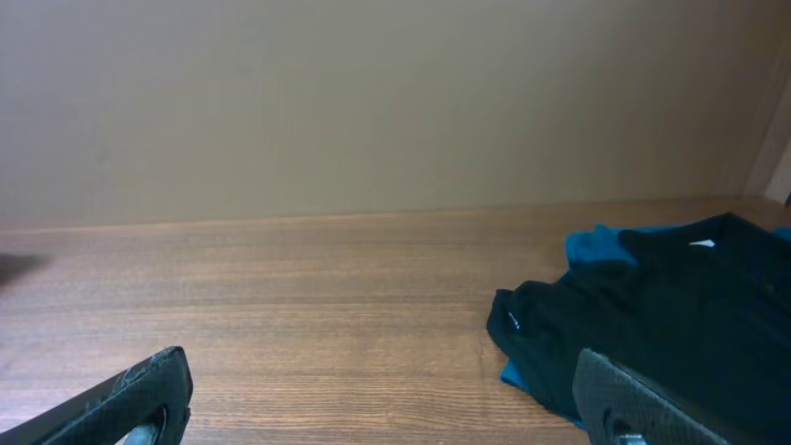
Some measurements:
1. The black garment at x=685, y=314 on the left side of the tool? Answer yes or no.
No.
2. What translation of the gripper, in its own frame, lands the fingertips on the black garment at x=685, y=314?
0.253 meters to the right; 0.146 meters down; 0.210 meters forward.
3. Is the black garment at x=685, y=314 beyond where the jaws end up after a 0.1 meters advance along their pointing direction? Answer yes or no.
Yes.
